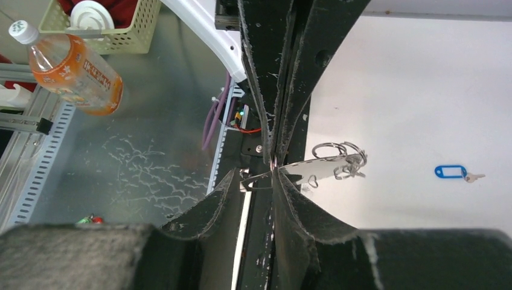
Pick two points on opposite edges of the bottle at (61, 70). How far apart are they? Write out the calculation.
Physical size: about 10.2 cm
Edges: (50, 90), (81, 38)
Size in pixels = sqrt((81 - 50)^2 + (90 - 38)^2) = 61 px
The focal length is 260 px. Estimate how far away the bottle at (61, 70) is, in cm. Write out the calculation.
Distance = focal length * physical size / size in pixels = 260 * 10.2 / 61 = 43.5 cm
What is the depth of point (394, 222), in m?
0.422
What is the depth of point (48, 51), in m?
0.403
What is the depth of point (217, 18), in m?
0.162
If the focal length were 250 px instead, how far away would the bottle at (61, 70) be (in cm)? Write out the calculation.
Distance = focal length * physical size / size in pixels = 250 * 10.2 / 61 = 41.8 cm
